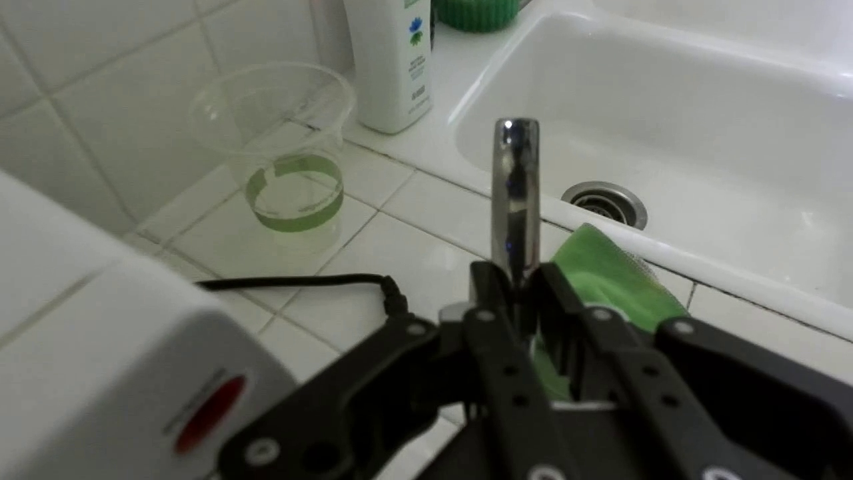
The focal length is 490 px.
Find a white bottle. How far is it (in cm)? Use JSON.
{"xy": [389, 22], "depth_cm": 36.7}
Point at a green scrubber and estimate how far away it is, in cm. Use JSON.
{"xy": [611, 279], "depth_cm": 32.2}
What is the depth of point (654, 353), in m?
0.104
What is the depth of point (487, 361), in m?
0.100
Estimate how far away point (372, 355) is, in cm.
11.0
